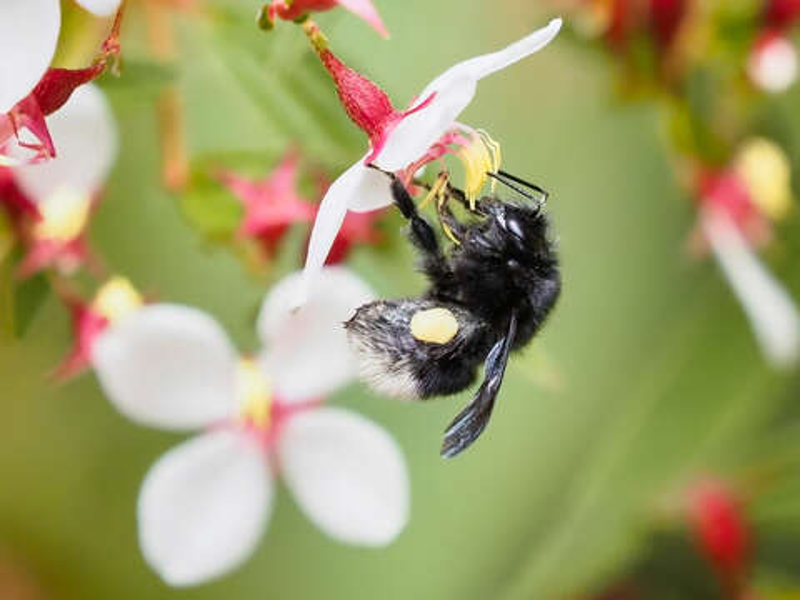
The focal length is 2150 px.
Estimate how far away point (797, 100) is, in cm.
20.1
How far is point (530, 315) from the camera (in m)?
0.137
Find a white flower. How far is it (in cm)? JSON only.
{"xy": [252, 429], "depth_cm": 16.0}
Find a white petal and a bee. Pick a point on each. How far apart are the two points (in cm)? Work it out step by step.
White petal: pixel (454, 99), depth ≈ 11.7 cm
Bee: pixel (462, 304), depth ≈ 13.6 cm
Offset across the image ≈ 1.1 cm
Depth offset = 13.6 - 11.7 = 1.9 cm
Total distance = √(offset across the image² + depth offset²) = √(1.1² + 1.9²) = 2.2 cm
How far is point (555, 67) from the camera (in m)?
0.237
